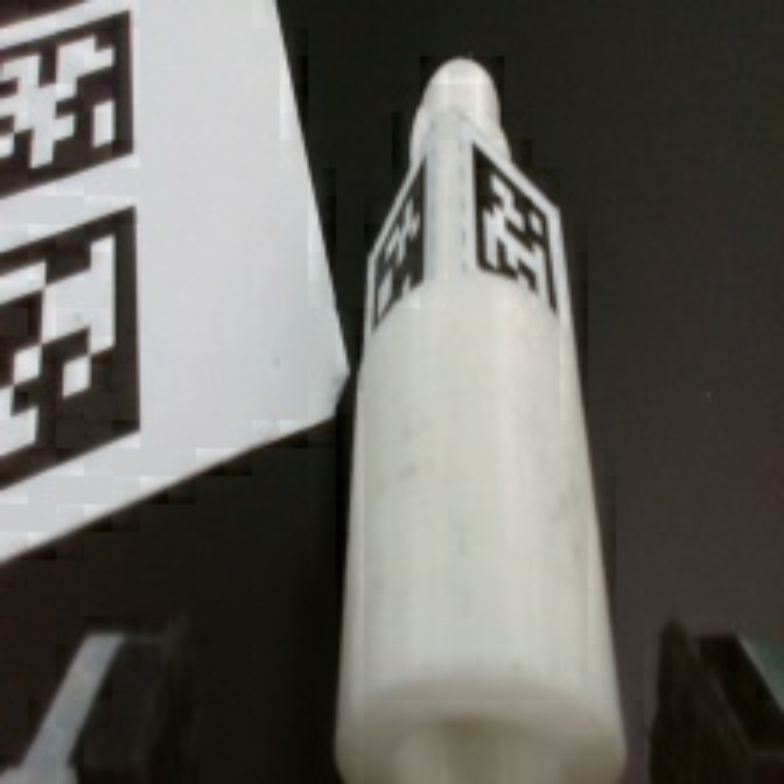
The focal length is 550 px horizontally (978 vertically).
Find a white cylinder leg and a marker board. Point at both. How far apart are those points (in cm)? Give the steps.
White cylinder leg: at (474, 491), depth ≈ 7.6 cm
Marker board: at (141, 316), depth ≈ 14.5 cm
Gap across the image ≈ 7.9 cm
Depth gap = 14.5 - 7.6 = 6.9 cm
Straight-line distance = √(gap across the image² + depth gap²) = √(7.9² + 6.9²) = 10.5 cm
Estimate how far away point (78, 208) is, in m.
0.160
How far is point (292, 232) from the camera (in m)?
0.157
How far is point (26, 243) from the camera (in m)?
0.155
